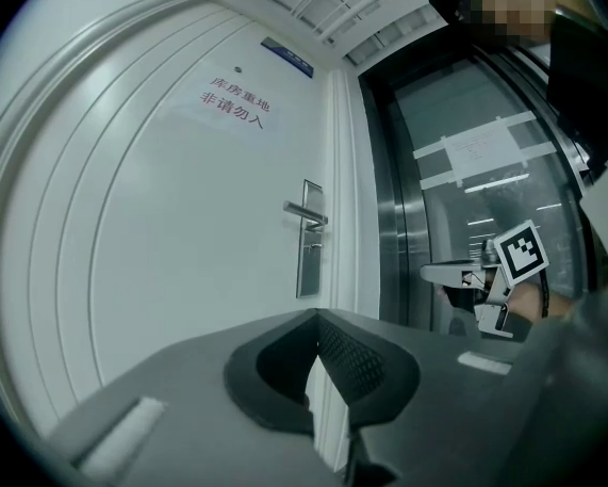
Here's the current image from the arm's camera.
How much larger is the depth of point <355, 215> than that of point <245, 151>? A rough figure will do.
155 millimeters
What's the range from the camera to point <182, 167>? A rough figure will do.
267 millimeters
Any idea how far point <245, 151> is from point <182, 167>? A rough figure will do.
151 millimeters
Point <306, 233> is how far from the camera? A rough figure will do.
428 millimeters
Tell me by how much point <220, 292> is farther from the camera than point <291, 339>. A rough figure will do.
218 millimeters
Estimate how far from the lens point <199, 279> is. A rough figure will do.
280 millimeters
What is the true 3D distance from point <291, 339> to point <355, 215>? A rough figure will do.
478 millimeters
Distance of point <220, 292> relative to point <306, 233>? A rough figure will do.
246 millimeters
